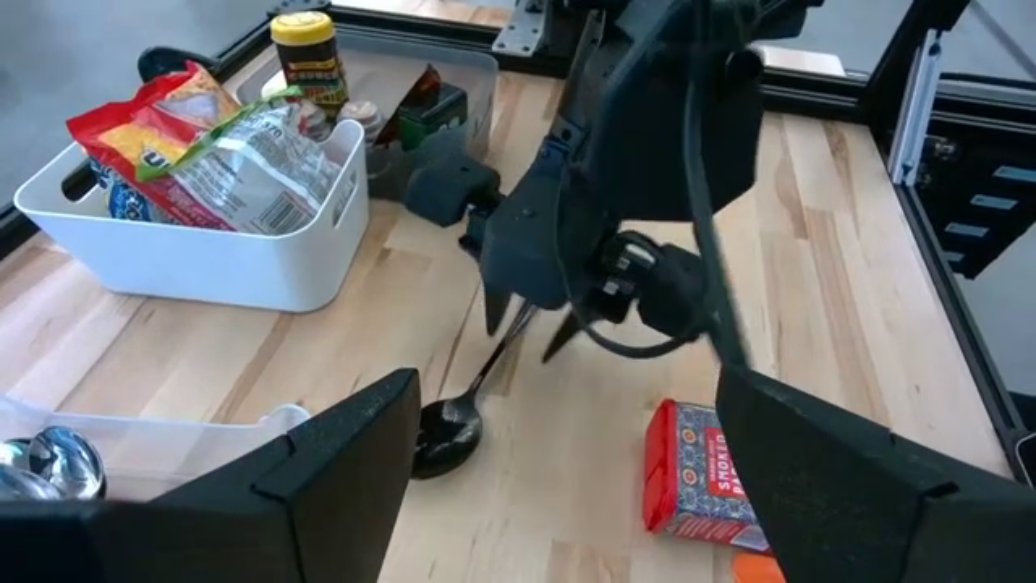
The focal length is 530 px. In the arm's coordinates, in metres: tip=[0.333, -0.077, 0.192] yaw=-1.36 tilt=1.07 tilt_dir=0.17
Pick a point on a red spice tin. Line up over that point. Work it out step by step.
Red spice tin: pixel (688, 470)
Where the gripper would land: below the image
Offset right in the image ≈ 0.086 m
Offset up in the image ≈ 0.053 m
Image right, in the arm's axes = (cos(yaw), sin(yaw)) = (cos(-1.36), sin(-1.36)) = (0.209, -0.978)
Image up, in the arm's axes = (-sin(yaw), cos(yaw)) = (0.978, 0.209)
Move = offset right × image right + offset up × image up = 0.086 × (0.209, -0.978) + 0.053 × (0.978, 0.209) = (0.070, -0.073) m
New position = tip + move = (0.333, -0.077) + (0.070, -0.073) = (0.403, -0.150) m
Length of the move = √(0.070² + (-0.073)²) = 0.101 m
Lined up before moving (within 0.02 m)? 0.101 ≥ 0.02, so no
